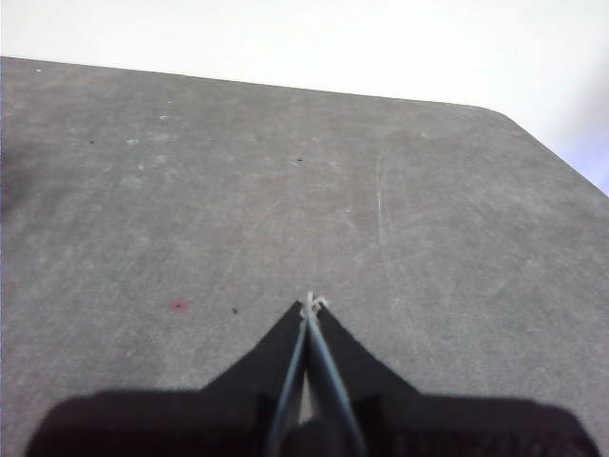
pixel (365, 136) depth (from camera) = 58.6 cm.
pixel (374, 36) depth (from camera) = 67.7 cm.
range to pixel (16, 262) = 29.9 cm.
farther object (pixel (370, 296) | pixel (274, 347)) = Pixel (370, 296).
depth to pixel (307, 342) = 11.2 cm.
